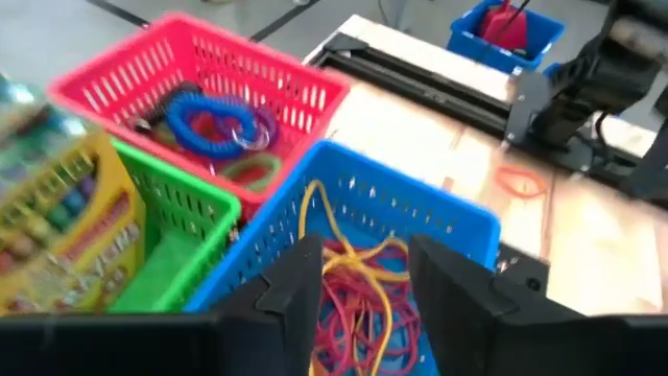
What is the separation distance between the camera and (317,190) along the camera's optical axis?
0.703 feet

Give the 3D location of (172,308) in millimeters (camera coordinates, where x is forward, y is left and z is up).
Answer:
(139, 68, -49)

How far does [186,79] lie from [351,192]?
174 millimetres

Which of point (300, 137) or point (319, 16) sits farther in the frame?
point (319, 16)

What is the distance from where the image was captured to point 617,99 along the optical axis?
1.295 ft

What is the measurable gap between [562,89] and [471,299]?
1.546 ft

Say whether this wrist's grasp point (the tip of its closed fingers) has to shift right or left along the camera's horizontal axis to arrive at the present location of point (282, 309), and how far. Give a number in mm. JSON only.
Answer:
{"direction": "left", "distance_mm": 20}

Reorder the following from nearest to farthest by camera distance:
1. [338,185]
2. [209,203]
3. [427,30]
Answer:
[209,203] < [338,185] < [427,30]

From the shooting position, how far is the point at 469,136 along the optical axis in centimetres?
51.1

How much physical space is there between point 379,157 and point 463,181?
119 millimetres

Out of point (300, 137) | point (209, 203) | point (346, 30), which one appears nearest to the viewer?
point (209, 203)

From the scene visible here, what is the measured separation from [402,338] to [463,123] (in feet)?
1.37

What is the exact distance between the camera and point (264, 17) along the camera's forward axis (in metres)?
2.19

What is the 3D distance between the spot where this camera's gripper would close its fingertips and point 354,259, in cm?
8.3

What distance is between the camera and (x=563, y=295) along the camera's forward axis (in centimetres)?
37.6

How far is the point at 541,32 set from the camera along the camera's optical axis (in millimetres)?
1895

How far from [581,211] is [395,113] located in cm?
29.1

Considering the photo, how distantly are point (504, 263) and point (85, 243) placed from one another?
0.24 m

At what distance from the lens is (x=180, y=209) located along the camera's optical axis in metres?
0.19

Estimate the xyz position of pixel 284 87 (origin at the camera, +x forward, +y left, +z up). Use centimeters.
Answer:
(25.1, 3.9, 7.7)

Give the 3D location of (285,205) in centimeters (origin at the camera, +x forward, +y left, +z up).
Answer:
(18.1, 2.7, -0.7)

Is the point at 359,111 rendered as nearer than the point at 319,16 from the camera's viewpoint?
Yes

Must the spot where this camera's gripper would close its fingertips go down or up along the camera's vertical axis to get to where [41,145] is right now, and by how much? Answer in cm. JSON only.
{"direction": "up", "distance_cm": 3.5}

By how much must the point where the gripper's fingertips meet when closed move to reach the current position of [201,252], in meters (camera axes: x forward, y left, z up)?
(0.041, 0.070, -0.008)

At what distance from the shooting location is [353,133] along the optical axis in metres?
0.48

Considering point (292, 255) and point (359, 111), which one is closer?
point (292, 255)

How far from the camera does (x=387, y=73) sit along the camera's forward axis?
56.0cm
